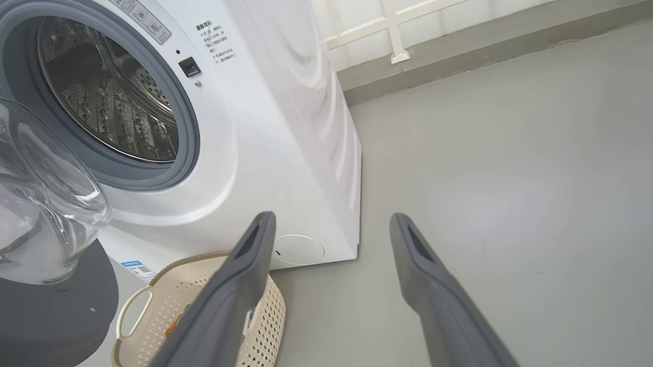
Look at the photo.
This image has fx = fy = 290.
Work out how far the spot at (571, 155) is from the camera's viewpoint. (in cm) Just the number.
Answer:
60.2
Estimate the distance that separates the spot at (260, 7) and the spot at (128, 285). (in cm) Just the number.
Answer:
84.1
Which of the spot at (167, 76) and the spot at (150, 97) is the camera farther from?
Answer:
spot at (150, 97)
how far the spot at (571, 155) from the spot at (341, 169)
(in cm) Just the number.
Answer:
48.4
